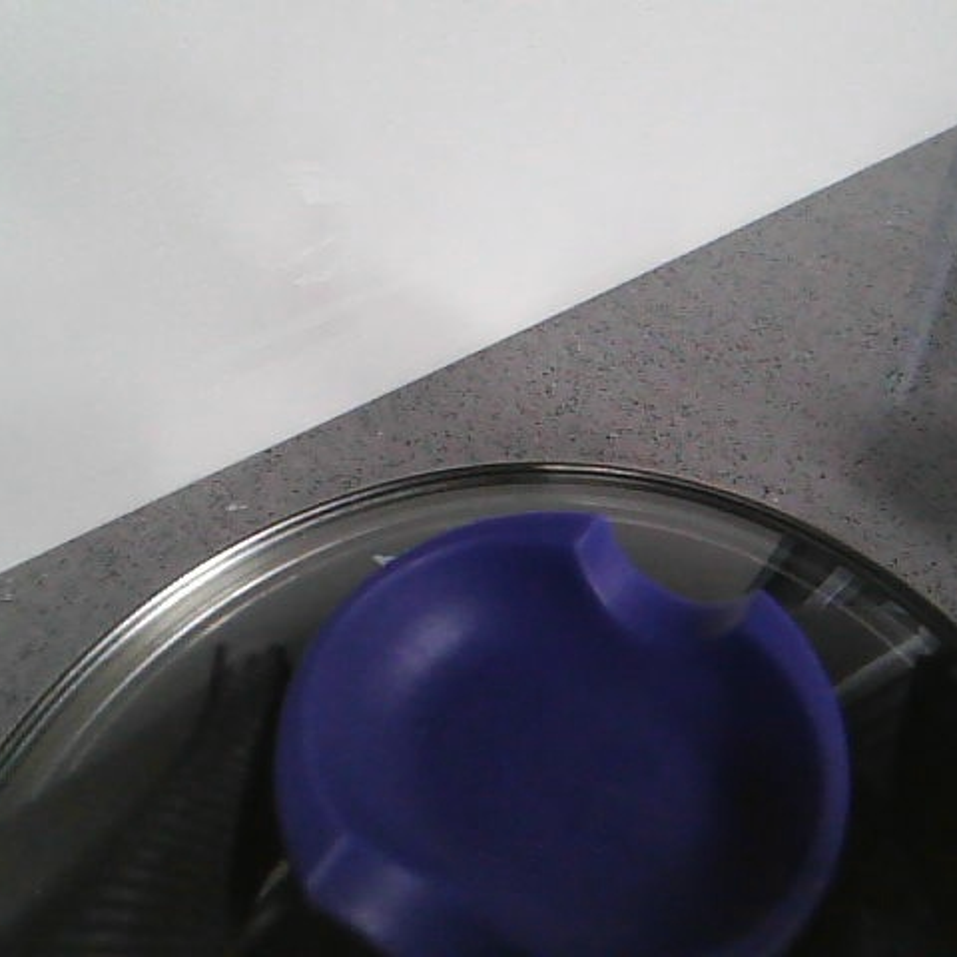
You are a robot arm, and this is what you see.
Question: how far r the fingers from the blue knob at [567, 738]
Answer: 0.005 m

